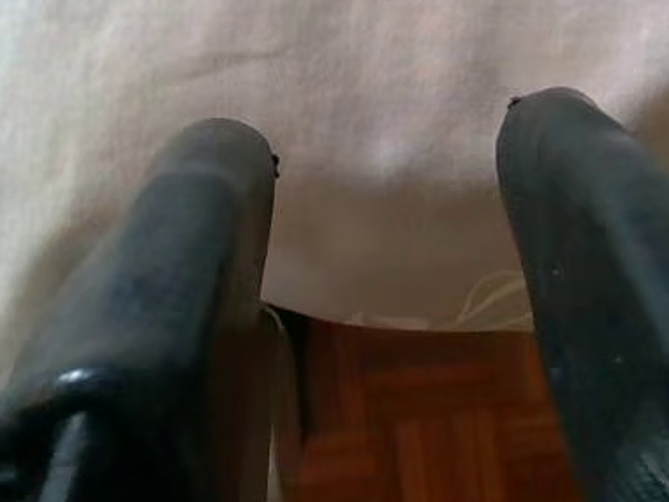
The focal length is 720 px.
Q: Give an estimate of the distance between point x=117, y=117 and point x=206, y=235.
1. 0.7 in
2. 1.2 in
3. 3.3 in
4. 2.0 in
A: 3.
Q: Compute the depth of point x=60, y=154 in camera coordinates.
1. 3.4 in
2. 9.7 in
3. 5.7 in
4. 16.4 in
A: 3.
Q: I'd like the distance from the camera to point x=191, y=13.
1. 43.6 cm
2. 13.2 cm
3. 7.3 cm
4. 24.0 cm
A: 2.
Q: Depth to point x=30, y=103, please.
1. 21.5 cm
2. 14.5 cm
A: 2.
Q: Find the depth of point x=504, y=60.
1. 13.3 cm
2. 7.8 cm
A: 1.
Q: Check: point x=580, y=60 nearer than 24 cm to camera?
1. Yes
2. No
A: 1.
